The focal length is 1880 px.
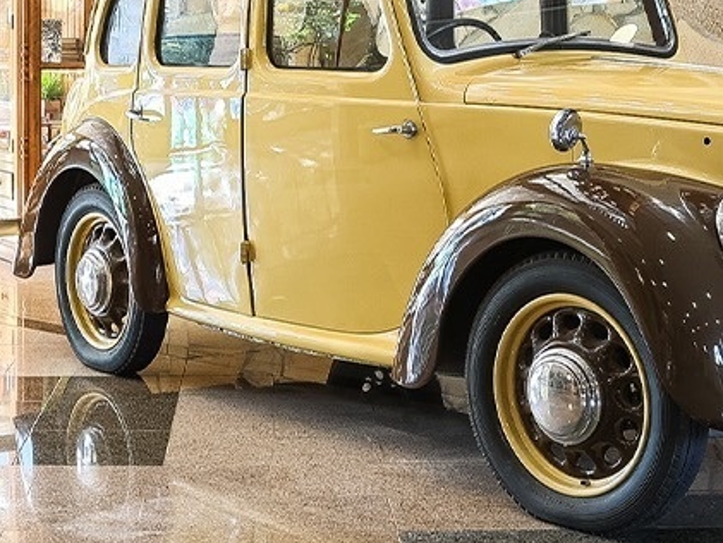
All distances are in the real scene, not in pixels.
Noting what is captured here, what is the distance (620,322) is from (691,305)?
209 mm

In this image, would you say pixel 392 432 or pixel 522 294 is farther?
pixel 392 432

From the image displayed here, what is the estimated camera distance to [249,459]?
490 centimetres

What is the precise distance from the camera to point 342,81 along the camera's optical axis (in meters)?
4.93

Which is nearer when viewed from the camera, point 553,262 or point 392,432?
point 553,262

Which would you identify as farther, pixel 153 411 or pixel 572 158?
pixel 153 411

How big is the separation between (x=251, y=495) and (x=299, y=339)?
641 mm

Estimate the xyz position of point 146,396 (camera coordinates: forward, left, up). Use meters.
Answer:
(5.67, 0.65, -0.37)

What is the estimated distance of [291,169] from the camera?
16.5ft

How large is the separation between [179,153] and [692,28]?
181 centimetres

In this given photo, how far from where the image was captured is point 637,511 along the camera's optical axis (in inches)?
160

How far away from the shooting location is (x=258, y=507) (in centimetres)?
440

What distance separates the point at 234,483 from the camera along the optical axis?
4.63 metres

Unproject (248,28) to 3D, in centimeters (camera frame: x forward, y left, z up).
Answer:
(520, 32, 68)

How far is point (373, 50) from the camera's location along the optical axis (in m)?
4.90

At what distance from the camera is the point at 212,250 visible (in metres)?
5.35

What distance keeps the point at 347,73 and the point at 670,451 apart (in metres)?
1.48

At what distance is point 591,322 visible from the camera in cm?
419

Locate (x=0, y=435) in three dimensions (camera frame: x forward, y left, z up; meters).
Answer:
(5.11, 0.98, -0.45)

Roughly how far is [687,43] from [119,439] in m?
2.35

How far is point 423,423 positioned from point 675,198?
61.4 inches
